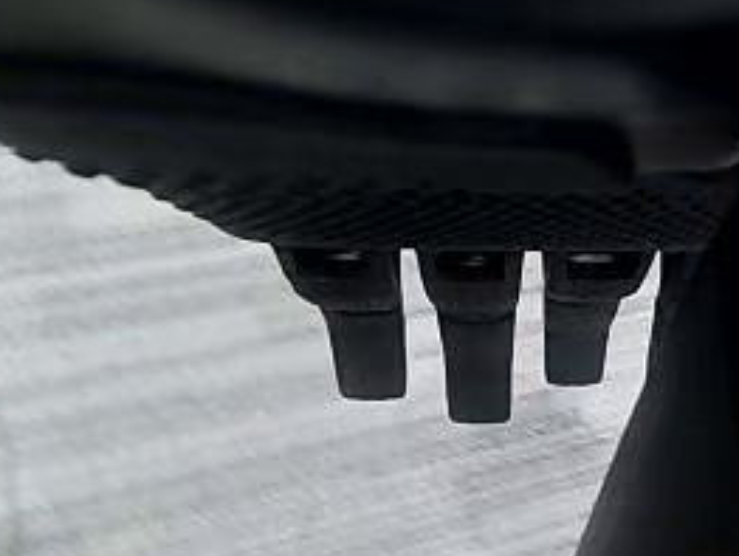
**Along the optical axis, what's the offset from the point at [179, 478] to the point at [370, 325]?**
-408 mm

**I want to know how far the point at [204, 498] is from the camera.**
577 mm

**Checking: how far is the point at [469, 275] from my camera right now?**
132 mm

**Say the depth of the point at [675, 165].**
66 mm

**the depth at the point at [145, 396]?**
595 mm

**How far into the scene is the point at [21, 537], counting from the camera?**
564 mm

